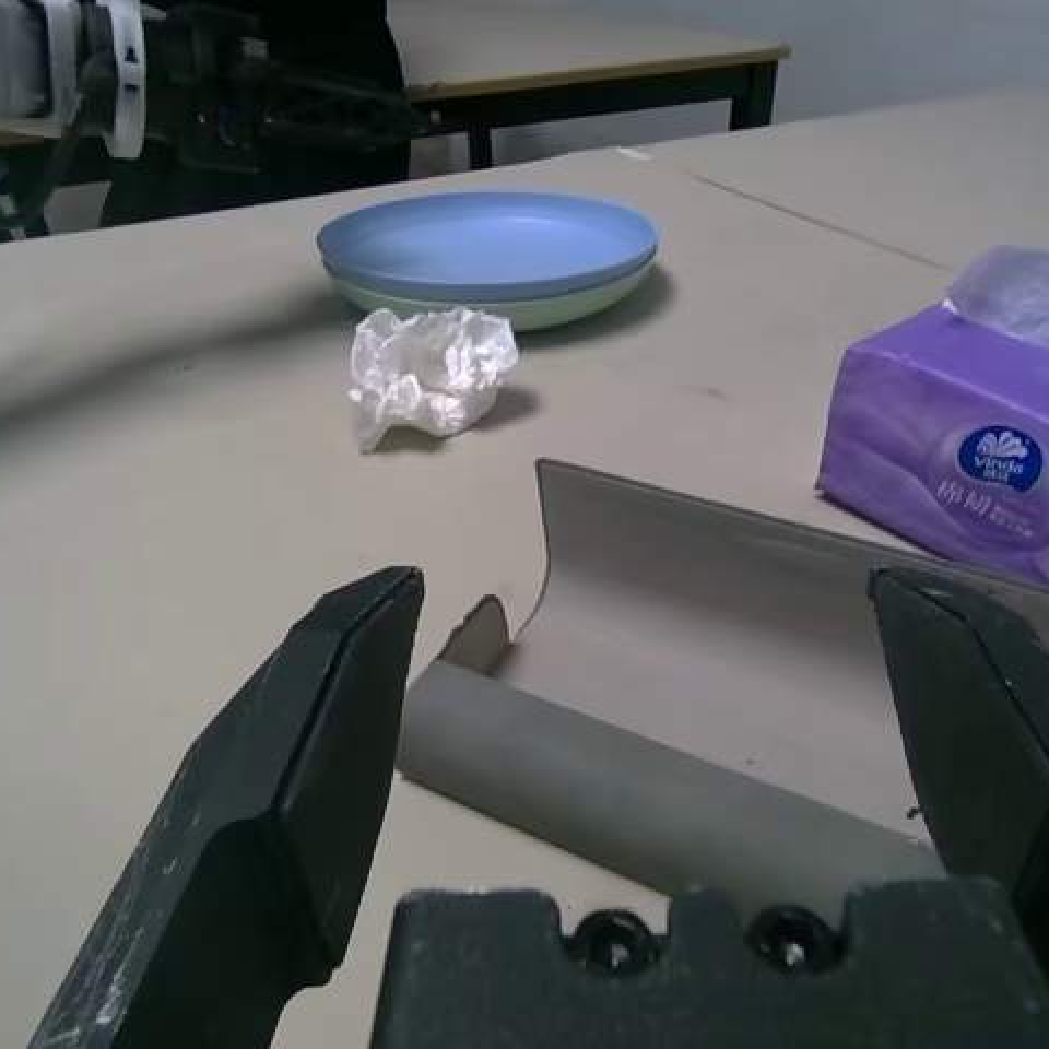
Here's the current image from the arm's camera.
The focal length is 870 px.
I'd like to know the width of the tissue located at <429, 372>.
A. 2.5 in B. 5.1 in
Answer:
A
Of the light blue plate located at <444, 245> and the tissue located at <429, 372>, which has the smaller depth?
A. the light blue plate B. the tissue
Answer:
B
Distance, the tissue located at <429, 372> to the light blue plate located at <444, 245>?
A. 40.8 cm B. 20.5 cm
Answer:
B
